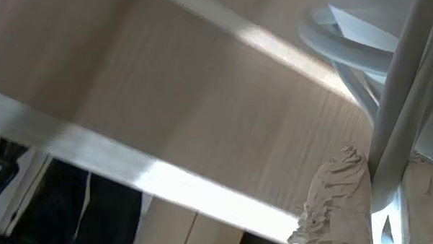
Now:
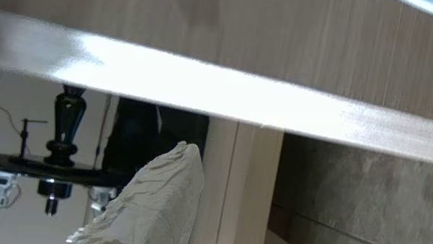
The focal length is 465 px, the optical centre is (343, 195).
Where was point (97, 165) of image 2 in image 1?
[8, 232]
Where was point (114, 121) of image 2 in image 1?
[37, 188]
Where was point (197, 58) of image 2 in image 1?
[287, 211]
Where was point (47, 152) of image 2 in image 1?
out of view
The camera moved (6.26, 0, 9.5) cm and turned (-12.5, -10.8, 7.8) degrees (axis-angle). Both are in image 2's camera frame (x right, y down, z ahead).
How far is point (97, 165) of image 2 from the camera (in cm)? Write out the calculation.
In image 1: (8, 232)
Lens distortion: too large to triangulate
Depth ≈ 174.3 cm
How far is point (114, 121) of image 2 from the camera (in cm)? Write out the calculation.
In image 1: (37, 188)
Lens distortion: too large to triangulate
Depth ≈ 177.1 cm
